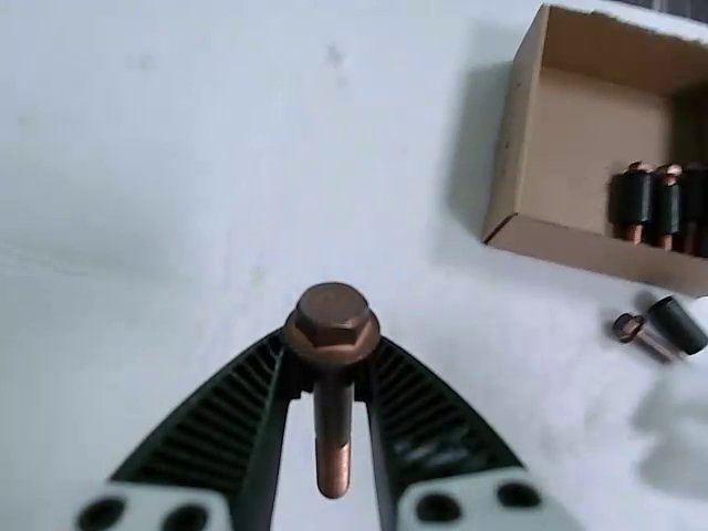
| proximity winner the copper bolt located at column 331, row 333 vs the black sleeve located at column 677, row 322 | the copper bolt |
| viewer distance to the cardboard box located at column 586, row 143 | 357 millimeters |
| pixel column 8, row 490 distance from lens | 267 millimeters |
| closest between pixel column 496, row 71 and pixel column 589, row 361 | pixel column 589, row 361 |
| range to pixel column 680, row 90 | 362 millimeters |
